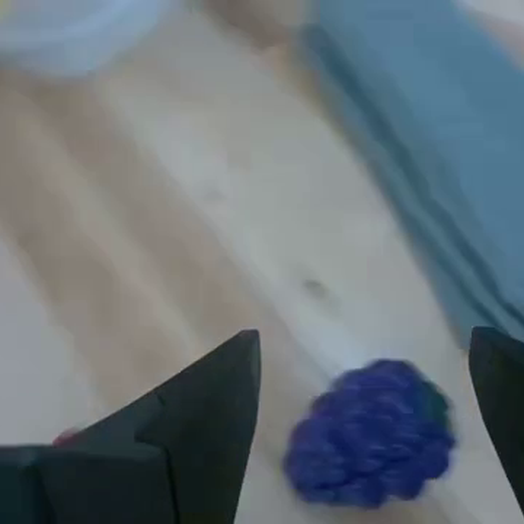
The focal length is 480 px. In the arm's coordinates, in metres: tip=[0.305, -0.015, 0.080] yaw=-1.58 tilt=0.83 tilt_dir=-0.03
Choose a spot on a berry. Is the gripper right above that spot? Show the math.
Berry: pixel (368, 434)
Going straight down, the gripper lands at: (347, 399)
Error right in the image ~ 0.006 m
Error up in the image ~ -0.012 m
Image right, in the arm's axes = (cos(yaw), sin(yaw)) = (cos(-1.58), sin(-1.58)) = (-0.009, -1.000)
Image up, in the arm's axes = (-sin(yaw), cos(yaw)) = (1.000, -0.009)
Move = error right * image right + error up * image up = 0.006 * (-0.009, -1.000) + (-0.012) * (1.000, -0.009) = (-0.012, -0.006) m
Goal = tip + move = (0.305, -0.015) + (-0.012, -0.006) = (0.293, -0.021) m
Length of the move = sqrt((-0.012)**2 + (-0.006)**2) = 0.013 m
Lined up (within 0.02 m)? 0.013 < 0.02, so yes
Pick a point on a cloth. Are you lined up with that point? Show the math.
Cloth: pixel (495, 204)
Going straight down, the gripper lands at: (347, 399)
Error right in the image ~ 0.076 m
Error up in the image ~ 0.100 m
Image right, in the arm's axes = (cos(yaw), sin(yaw)) = (cos(-1.58), sin(-1.58)) = (-0.009, -1.000)
Image up, in the arm's axes = (-sin(yaw), cos(yaw)) = (1.000, -0.009)
Move = error right * image right + error up * image up = 0.076 * (-0.009, -1.000) + 0.100 * (1.000, -0.009) = (0.099, -0.077) m
Goal = tip + move = (0.305, -0.015) + (0.099, -0.077) = (0.404, -0.092) m
Length of the move = sqrt(0.099**2 + (-0.077)**2) = 0.125 m
Lined up (within 0.02 m)? 0.125 >= 0.02, so no
